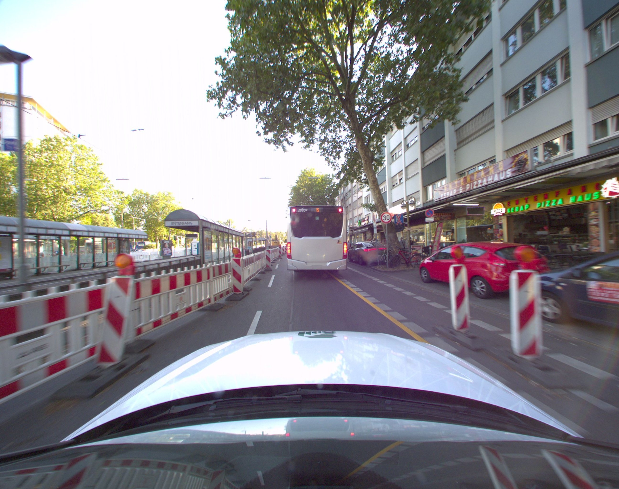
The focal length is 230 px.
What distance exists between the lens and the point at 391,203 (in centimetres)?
2604

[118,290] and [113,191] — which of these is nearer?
[118,290]

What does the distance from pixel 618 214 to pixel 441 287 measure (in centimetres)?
634

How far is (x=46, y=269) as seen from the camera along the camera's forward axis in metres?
13.9

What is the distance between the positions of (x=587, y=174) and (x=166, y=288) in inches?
516

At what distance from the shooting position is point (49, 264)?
13960 millimetres

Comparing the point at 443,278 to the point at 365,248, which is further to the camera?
the point at 365,248

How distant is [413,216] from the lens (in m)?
18.5

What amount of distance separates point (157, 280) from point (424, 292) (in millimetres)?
6890

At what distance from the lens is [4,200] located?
32302 mm

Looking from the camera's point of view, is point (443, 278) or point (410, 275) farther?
point (410, 275)

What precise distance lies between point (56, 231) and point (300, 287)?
14.5 meters

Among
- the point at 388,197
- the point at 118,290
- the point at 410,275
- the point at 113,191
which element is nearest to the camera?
the point at 118,290

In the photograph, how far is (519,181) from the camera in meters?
8.73

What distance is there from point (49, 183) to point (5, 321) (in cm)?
4392

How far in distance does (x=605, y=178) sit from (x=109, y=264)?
28.7 meters

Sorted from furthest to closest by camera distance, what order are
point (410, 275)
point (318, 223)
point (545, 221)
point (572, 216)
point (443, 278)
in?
point (545, 221) → point (572, 216) → point (410, 275) → point (318, 223) → point (443, 278)

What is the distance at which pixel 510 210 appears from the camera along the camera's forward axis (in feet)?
37.4

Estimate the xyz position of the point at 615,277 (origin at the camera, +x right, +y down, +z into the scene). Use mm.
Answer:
(4559, 506, 3498)

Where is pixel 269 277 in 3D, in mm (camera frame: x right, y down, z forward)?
(-2026, 1545, 10550)

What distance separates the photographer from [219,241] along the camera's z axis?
13.7m

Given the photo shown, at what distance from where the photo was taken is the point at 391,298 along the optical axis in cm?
649

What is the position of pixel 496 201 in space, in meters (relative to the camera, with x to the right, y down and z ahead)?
(9.65, -2.15, 12.22)
